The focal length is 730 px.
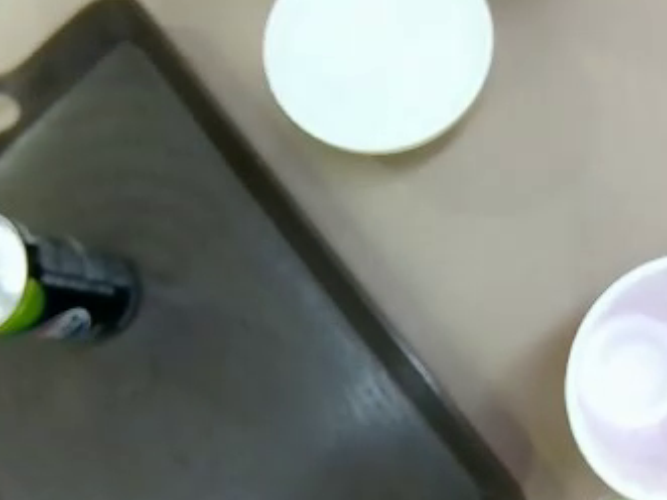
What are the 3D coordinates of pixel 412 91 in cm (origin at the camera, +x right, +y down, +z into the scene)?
(3.7, -7.5, 33.9)

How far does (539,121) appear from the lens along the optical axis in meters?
0.372

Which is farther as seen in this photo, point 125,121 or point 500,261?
point 125,121

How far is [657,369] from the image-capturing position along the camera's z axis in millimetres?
345

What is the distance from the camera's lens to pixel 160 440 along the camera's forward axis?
0.383 meters

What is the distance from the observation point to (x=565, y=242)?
14.28 inches

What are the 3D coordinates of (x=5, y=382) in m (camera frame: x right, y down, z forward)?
(-0.199, 0.079, 0.407)

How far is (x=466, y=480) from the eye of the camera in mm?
356

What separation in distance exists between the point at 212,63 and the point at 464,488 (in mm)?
272

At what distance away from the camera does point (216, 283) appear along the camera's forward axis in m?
0.389

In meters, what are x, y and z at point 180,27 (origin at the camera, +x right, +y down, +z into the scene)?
(-0.092, -0.133, 0.417)

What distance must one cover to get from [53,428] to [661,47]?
407 mm

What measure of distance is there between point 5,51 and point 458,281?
12.83 inches

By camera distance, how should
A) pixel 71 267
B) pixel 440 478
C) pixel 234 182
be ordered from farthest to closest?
pixel 234 182 > pixel 440 478 > pixel 71 267

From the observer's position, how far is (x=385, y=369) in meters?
0.368

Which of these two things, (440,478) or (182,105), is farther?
(182,105)

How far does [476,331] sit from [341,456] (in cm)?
9.4

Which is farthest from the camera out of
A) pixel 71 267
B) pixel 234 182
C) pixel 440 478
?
pixel 234 182

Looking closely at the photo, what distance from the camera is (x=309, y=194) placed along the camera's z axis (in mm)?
390

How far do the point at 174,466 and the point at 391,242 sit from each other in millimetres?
168

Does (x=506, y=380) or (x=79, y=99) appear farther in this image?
(x=79, y=99)

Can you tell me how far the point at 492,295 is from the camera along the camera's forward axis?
36.6cm
